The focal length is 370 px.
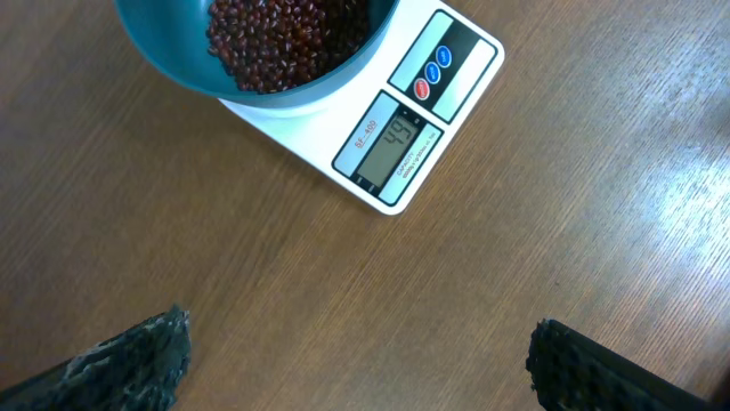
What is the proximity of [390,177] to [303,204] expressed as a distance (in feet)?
0.238

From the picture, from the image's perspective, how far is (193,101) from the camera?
0.306 meters

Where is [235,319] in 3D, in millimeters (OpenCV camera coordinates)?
(-102, 88, 289)

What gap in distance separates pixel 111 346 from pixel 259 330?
22.7 centimetres

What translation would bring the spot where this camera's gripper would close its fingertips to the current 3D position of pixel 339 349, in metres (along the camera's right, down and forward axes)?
(-0.019, 0.075, 0.185)

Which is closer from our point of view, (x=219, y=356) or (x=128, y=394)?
(x=128, y=394)

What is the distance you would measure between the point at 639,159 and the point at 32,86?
0.502 meters

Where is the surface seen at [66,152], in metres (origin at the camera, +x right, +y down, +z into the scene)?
(-0.255, -0.046, 0.313)

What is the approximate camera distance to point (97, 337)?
0.976ft

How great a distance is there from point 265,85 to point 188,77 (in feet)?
0.166

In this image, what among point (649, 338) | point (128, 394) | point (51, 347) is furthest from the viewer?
point (51, 347)

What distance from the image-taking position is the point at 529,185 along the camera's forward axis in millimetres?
277

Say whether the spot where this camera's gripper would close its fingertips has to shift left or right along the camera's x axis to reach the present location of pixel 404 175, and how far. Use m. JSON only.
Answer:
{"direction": "right", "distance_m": 0.029}

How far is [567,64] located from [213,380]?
36.7 centimetres

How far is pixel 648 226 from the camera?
0.880 feet

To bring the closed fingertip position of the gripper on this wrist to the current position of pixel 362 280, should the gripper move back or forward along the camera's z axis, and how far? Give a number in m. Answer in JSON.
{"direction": "forward", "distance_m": 0.187}

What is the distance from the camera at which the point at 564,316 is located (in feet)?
0.881

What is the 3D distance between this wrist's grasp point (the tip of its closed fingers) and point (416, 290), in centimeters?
19.0

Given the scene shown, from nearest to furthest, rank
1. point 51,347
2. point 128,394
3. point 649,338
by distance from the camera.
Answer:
point 128,394, point 649,338, point 51,347

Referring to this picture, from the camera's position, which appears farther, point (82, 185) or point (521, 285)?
point (82, 185)

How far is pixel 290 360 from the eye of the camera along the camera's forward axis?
283 mm

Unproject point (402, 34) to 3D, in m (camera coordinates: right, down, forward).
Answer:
(0.027, -0.126, 0.271)

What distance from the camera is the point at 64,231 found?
1.008ft

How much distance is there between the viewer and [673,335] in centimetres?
26.1

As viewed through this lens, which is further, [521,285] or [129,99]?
[129,99]

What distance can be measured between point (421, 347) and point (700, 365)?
0.641ft

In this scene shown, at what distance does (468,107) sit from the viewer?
0.272 meters
